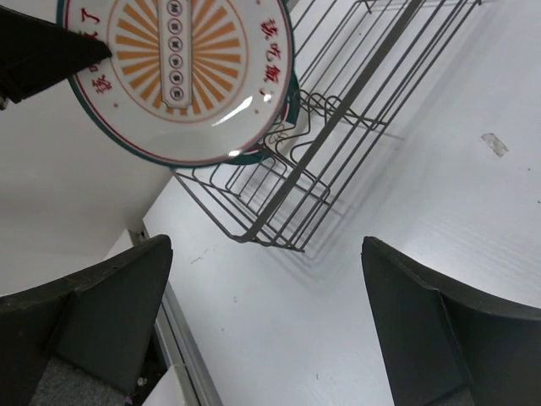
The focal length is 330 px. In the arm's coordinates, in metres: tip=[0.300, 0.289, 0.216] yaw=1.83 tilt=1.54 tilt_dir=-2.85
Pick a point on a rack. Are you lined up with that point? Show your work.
Rack: pixel (384, 44)
Where the gripper would land if lowered straight down: (423, 337)
Offset right in the image ≈ 0.065 m (measured in the arm's xy plane; from this camera angle, the point appears left of the landing spot)
Offset up in the image ≈ 0.214 m
Image right, in the arm's axes = (cos(yaw), sin(yaw)) = (cos(1.83), sin(1.83)) = (-0.256, 0.967)
Image up, in the arm's axes = (-sin(yaw), cos(yaw)) = (-0.967, -0.256)
Move = offset right * image right + offset up * image up = 0.065 * (-0.256, 0.967) + 0.214 * (-0.967, -0.256) = (-0.224, 0.008) m
Target = tip + move = (0.300, 0.289) + (-0.224, 0.008) = (0.076, 0.297) m
Length of the move = sqrt((-0.224)^2 + 0.008^2) = 0.224 m
Lined up (within 0.02 m)? 0.224 >= 0.02, so no
